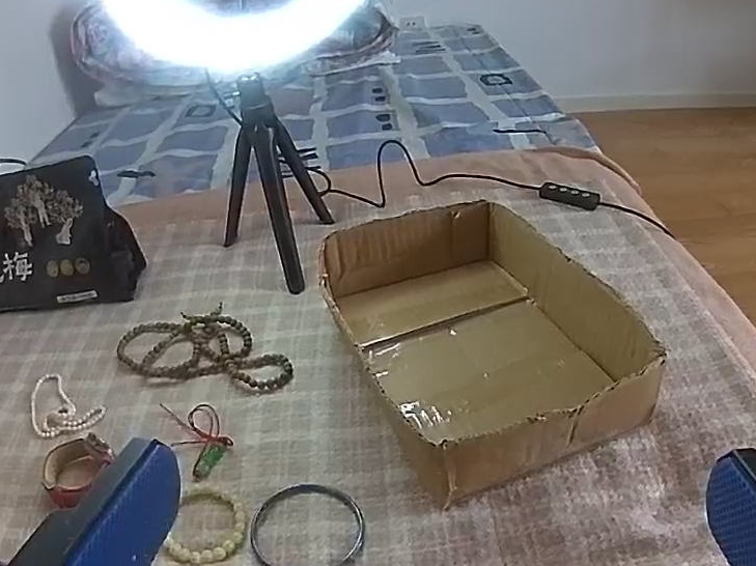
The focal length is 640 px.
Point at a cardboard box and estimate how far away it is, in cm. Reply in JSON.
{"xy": [498, 354], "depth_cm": 47.8}
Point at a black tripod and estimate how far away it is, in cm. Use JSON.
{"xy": [262, 134], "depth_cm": 57.3}
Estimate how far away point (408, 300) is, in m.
0.546
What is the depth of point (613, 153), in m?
1.666
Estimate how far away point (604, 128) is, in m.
1.838
